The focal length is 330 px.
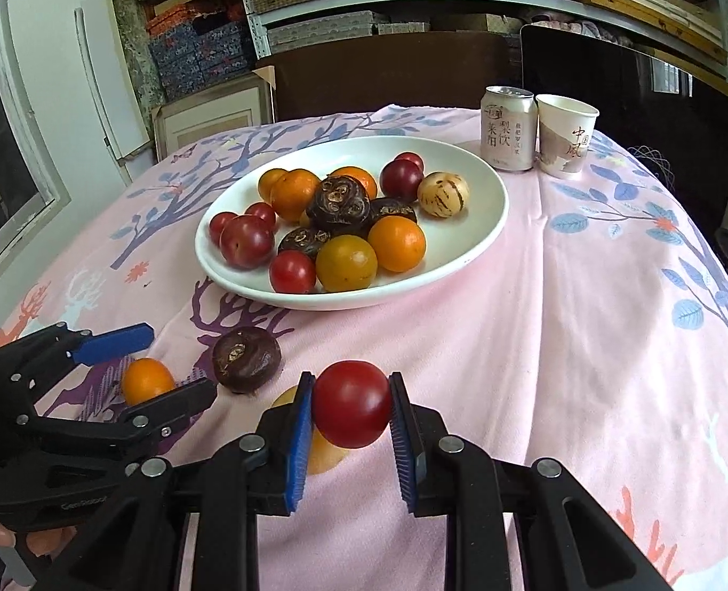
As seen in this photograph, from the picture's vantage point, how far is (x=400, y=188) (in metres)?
0.259

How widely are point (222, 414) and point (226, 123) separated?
1.260 metres

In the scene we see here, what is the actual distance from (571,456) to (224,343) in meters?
0.194

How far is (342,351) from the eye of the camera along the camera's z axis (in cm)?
18.8

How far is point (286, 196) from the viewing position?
0.835ft

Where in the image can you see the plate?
(489, 224)

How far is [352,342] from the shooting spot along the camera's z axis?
0.191m

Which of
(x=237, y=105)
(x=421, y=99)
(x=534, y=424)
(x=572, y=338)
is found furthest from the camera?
(x=237, y=105)

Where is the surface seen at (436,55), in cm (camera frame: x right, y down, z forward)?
(23.7, -76.8, 82.9)

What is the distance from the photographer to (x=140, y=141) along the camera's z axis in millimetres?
1134

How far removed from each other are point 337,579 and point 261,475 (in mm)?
85

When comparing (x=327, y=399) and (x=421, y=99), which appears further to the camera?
(x=421, y=99)

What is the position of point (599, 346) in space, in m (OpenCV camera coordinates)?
(0.138, 0.029, 0.155)

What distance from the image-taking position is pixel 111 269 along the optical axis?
29.9 cm

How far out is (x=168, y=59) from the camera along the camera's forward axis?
40.15 inches

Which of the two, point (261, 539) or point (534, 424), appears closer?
point (261, 539)

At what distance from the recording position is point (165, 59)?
3.340 feet

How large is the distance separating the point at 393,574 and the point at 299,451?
3.25 inches
